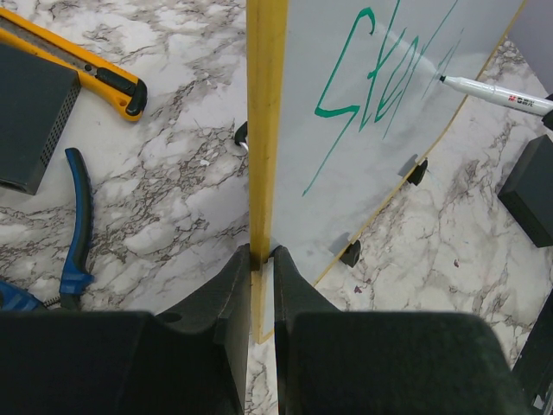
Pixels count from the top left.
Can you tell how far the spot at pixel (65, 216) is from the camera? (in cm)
Close to 25 cm.
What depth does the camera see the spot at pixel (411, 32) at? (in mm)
Close to 116 mm.
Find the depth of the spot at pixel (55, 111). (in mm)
Around 253 mm.
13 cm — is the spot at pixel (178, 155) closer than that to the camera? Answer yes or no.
No.
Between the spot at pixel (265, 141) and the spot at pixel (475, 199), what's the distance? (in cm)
Around 46 cm.
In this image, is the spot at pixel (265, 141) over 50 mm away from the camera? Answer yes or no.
Yes.
